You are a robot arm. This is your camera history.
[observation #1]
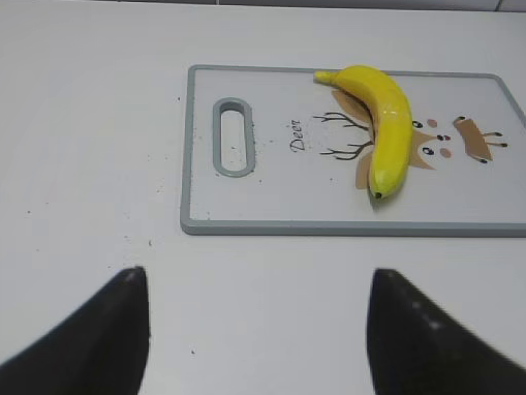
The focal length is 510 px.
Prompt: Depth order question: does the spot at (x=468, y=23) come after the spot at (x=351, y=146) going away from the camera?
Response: yes

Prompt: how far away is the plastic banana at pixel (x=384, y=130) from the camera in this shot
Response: Roughly 47.2 centimetres from the viewpoint.

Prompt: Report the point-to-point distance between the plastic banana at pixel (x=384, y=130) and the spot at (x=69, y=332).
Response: They're about 42.0 centimetres apart.

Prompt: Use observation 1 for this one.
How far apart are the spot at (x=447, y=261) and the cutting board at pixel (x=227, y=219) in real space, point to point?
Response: Around 18.5 centimetres.

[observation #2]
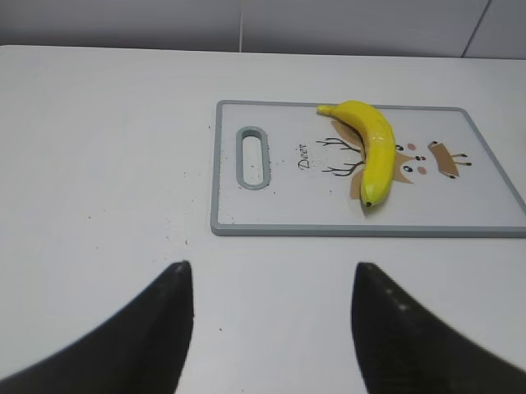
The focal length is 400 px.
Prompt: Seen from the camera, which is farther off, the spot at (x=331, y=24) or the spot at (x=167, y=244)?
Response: The spot at (x=331, y=24) lies farther out.

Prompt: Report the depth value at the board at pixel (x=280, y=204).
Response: It's roughly 44.5 centimetres from the lens.

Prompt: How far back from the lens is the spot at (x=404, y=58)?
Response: Depth: 68.3 centimetres.

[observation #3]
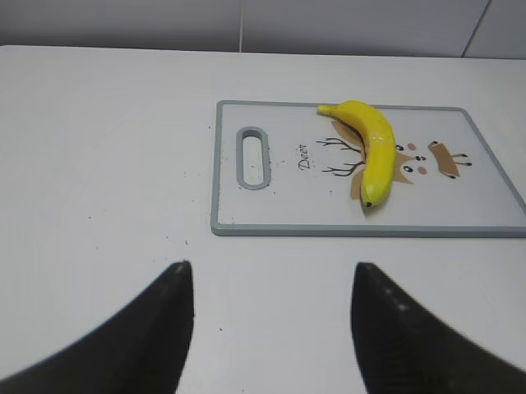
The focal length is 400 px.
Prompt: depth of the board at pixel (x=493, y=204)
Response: It's 46.9 centimetres away.

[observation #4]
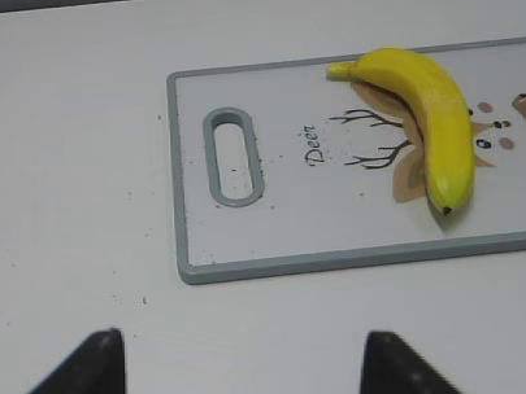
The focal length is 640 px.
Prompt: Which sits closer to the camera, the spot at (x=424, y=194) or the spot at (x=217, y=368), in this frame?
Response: The spot at (x=217, y=368) sits closer.

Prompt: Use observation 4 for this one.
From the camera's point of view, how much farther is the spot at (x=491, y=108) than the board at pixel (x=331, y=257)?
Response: The spot at (x=491, y=108) is 9.8 centimetres farther back.

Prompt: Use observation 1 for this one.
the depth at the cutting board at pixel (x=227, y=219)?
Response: 42.8 centimetres from the camera.

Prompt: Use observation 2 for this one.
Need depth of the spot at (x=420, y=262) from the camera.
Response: It's 41.5 centimetres away.

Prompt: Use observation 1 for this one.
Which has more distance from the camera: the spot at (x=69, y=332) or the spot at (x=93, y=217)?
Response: That's the spot at (x=93, y=217).

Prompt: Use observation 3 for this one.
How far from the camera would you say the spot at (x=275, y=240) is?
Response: The depth is 41.9 centimetres.

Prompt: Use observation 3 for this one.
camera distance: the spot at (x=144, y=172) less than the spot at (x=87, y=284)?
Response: no

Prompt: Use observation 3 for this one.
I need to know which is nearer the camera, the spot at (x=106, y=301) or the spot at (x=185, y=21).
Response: I'd say the spot at (x=106, y=301).

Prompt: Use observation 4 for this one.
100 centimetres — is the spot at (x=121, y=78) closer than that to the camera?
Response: yes

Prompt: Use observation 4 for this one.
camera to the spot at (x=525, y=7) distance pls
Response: That's 63.2 centimetres.

